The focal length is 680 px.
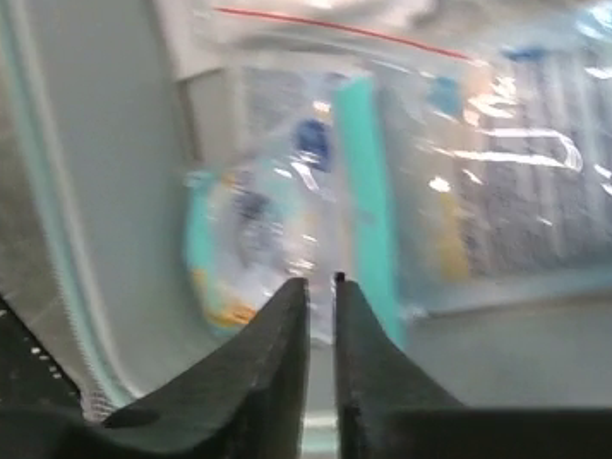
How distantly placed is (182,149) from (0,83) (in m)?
0.10

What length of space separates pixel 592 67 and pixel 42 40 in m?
0.16

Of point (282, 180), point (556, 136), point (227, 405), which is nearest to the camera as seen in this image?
point (227, 405)

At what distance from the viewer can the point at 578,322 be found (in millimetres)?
216

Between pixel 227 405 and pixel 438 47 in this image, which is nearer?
pixel 227 405

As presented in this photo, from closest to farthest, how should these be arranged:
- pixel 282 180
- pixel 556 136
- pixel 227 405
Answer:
pixel 227 405, pixel 556 136, pixel 282 180

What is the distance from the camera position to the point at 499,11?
0.667 feet

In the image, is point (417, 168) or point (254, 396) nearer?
point (254, 396)

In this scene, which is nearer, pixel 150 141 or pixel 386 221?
pixel 386 221

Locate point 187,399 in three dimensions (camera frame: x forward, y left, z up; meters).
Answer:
(0.083, 0.014, -0.021)

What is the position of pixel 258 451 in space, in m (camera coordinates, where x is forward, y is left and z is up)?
(0.086, 0.006, -0.028)

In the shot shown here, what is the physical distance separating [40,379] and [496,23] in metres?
0.26

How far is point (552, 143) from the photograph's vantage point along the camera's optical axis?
20.5 cm

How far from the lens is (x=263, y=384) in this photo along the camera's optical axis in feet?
0.29

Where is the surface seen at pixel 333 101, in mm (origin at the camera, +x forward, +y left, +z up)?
(218, -9, 42)

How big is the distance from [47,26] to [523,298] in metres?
0.17

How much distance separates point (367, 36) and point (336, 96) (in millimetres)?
23

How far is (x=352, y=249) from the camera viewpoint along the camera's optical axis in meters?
0.22

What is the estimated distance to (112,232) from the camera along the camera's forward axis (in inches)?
8.48

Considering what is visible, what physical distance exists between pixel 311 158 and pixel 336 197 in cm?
1.6

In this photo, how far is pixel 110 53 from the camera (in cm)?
22.7

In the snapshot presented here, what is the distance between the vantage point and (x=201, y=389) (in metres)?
0.09

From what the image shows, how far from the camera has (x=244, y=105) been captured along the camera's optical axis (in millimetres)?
238
